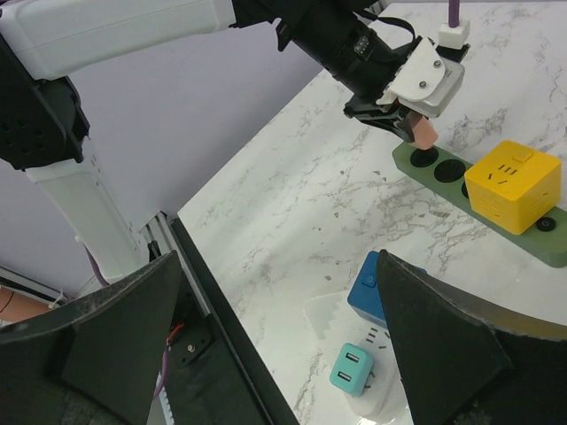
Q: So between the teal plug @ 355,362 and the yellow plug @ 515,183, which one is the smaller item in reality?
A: The teal plug
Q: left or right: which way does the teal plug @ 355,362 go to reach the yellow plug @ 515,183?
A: Right
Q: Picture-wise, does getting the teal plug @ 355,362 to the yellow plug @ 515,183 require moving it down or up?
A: Up
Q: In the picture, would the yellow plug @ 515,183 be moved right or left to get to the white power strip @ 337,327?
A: Left
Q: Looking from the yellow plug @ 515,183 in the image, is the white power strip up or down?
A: Down
